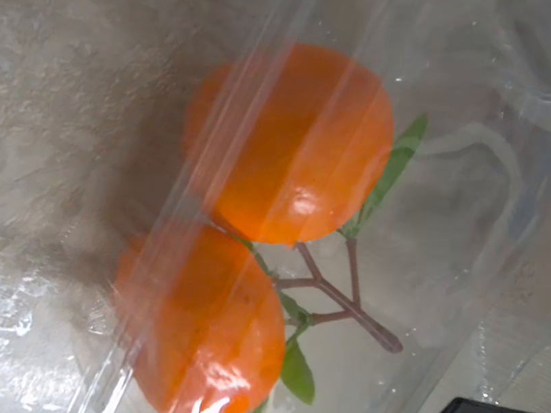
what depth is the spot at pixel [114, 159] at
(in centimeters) About 14.9 centimeters from the camera.
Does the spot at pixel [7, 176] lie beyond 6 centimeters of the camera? yes
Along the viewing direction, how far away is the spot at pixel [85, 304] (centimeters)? I'd say 15.5 centimeters.
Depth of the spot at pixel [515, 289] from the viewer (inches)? Looks like 15.9 inches.
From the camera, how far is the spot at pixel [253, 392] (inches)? About 5.5 inches.
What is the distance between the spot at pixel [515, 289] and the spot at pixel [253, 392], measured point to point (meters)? It's about 0.324 meters.
